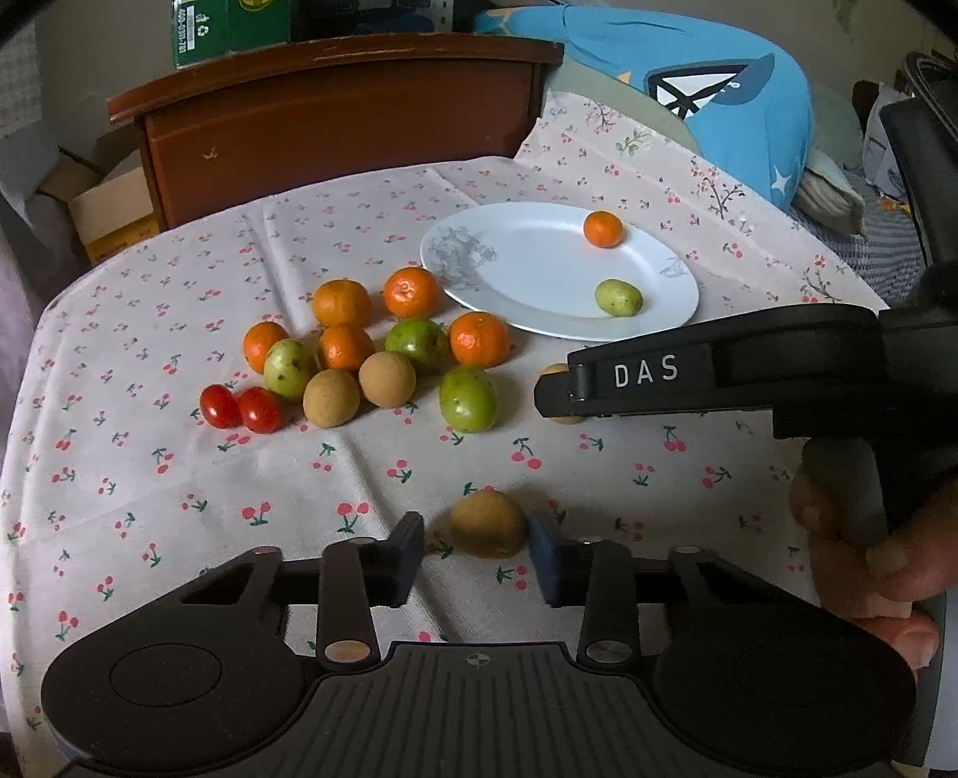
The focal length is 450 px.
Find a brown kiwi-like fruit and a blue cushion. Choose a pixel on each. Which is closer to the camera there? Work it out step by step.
Brown kiwi-like fruit: pixel (488, 524), depth ~ 14.9 cm
Blue cushion: pixel (718, 101), depth ~ 27.6 cm
Depths: 14.9 < 27.6
Answer: brown kiwi-like fruit
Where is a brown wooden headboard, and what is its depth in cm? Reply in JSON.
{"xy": [336, 114], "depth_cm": 36.8}
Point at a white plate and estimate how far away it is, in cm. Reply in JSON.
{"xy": [539, 312], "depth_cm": 27.0}
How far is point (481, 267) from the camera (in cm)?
30.9
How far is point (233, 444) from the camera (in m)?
0.20
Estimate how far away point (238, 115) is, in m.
0.32
